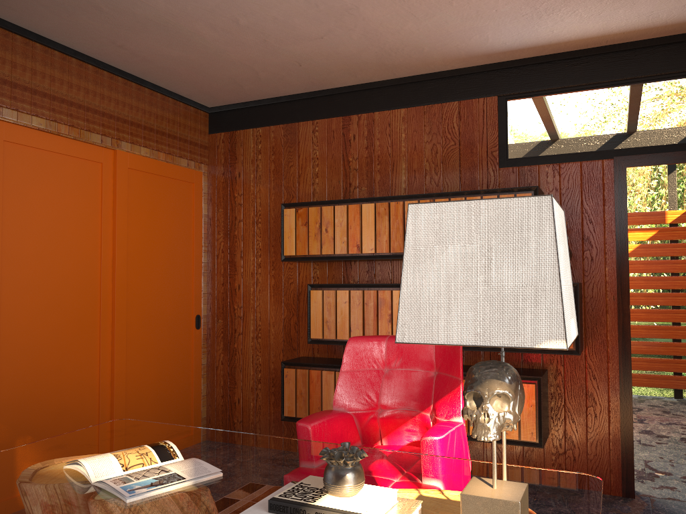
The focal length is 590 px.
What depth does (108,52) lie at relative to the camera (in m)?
3.51

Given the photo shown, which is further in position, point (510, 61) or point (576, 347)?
point (510, 61)

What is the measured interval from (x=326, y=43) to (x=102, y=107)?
1449 mm

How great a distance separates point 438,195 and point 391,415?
1.40 m

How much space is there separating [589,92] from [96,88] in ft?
9.74

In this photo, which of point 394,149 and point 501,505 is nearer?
point 501,505

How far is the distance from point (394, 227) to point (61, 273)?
6.47 feet

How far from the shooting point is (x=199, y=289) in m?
4.50

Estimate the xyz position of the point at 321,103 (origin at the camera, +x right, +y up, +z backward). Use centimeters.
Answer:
(-15, 109, -423)

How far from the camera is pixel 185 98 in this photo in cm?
435

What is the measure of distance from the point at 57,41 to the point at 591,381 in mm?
3598

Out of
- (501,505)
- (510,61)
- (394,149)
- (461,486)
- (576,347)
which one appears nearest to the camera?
(501,505)

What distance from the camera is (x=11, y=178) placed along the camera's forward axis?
10.4 feet

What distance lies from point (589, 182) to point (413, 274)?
2697 millimetres

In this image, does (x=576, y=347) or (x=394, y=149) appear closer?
(x=576, y=347)

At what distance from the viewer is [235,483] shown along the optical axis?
1707 mm

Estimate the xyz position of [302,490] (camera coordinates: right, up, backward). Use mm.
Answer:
(-99, -570, -1447)

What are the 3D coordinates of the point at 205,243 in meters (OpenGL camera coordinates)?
(-1.06, 0.11, -4.58)

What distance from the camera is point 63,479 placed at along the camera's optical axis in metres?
1.75

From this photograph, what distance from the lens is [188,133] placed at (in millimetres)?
4414

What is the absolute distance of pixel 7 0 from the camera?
9.37ft

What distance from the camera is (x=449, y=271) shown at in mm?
1128

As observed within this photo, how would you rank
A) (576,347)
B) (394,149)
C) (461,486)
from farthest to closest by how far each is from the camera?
(394,149) → (576,347) → (461,486)
